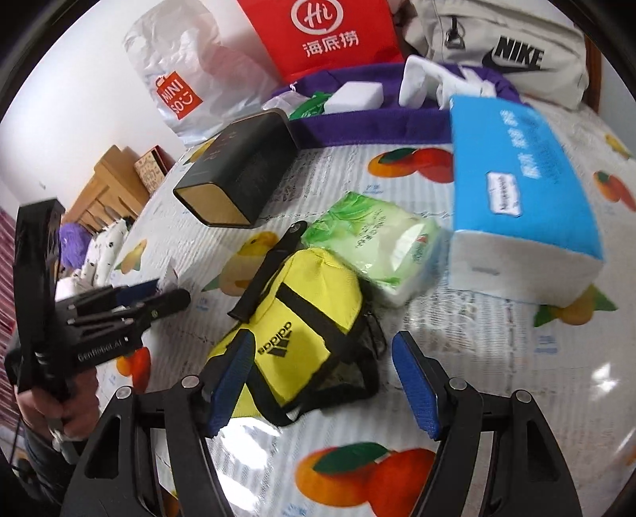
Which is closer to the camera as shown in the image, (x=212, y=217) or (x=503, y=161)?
(x=503, y=161)

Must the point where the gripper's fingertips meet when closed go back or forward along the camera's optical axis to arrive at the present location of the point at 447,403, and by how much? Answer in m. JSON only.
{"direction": "back", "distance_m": 0.064}

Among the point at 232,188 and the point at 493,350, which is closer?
the point at 493,350

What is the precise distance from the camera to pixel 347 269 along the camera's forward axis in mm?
130

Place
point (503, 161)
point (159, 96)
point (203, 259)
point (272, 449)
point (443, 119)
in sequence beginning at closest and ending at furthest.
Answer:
1. point (503, 161)
2. point (272, 449)
3. point (443, 119)
4. point (203, 259)
5. point (159, 96)

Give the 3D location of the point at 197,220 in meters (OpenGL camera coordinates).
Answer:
(-0.151, 0.061, -0.264)

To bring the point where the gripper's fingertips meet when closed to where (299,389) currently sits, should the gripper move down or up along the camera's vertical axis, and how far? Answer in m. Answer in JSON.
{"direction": "down", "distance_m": 0.022}

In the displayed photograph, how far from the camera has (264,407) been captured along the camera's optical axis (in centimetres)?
11.0

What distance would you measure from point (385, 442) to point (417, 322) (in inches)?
2.71

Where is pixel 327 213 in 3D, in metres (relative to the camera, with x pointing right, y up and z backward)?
(0.003, 0.038, -0.163)

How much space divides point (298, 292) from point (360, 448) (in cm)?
9.4

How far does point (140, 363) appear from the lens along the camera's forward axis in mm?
182

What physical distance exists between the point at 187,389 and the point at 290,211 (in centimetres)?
17.2

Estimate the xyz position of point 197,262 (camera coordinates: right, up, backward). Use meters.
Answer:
(-0.126, 0.008, -0.222)

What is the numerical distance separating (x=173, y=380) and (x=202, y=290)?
0.273 ft

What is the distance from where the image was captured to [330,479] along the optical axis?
0.318 ft

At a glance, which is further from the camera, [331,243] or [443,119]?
[443,119]

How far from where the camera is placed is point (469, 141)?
10.9cm

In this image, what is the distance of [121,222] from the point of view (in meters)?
0.896

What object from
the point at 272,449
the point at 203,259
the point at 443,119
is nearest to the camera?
the point at 272,449

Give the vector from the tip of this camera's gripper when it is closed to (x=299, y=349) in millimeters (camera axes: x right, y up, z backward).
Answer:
(-14, -4, 7)

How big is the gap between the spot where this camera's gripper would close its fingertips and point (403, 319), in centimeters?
4.5

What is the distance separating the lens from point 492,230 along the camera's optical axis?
0.270ft

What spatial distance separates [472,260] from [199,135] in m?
0.537

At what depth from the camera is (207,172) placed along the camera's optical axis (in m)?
0.181

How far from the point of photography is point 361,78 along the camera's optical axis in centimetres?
31.2

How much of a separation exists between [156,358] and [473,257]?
0.254 m
